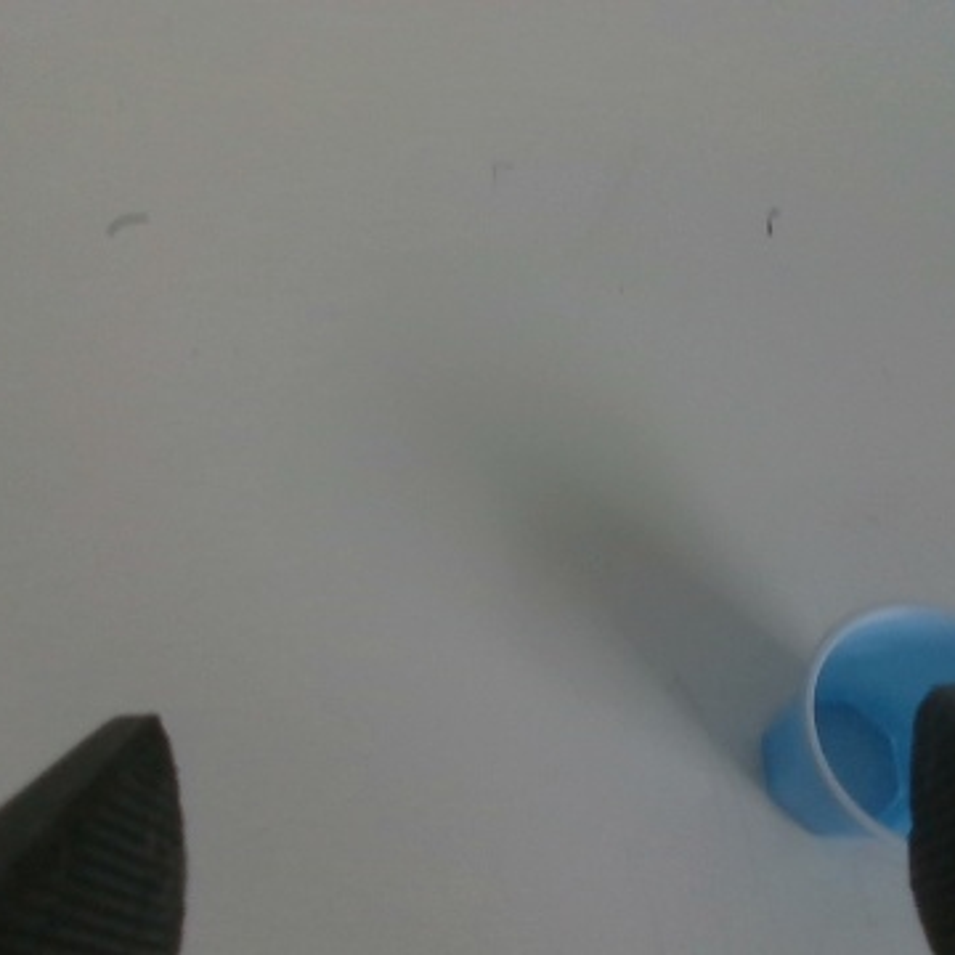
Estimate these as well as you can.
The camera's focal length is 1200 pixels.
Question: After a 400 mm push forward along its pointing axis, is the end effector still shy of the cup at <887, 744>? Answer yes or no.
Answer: no

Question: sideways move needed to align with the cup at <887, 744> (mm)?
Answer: 118 mm to the right

